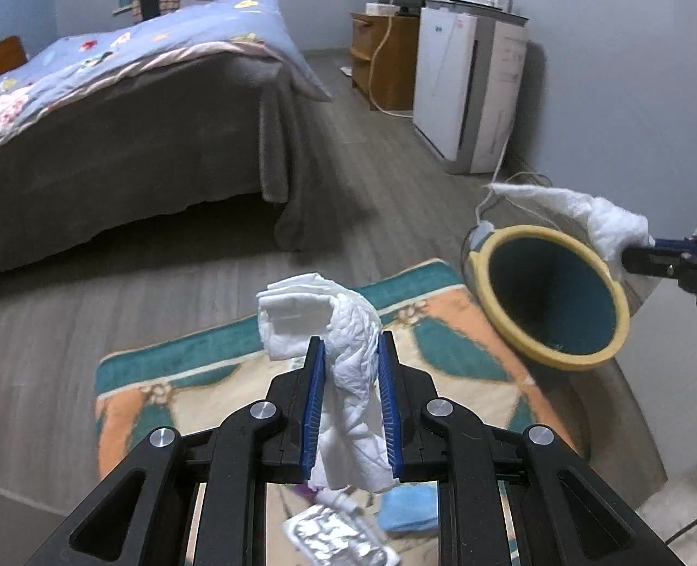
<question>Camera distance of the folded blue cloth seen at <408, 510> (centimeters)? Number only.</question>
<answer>24.4</answer>
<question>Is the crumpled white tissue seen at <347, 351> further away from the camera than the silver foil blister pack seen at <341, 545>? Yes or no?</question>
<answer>no</answer>
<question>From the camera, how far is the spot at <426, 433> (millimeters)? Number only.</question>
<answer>74</answer>
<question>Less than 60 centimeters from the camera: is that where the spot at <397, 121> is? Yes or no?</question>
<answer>no</answer>
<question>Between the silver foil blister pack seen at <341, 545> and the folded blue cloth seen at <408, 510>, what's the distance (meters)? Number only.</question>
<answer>0.071</answer>
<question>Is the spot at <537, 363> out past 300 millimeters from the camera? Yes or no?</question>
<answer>yes</answer>
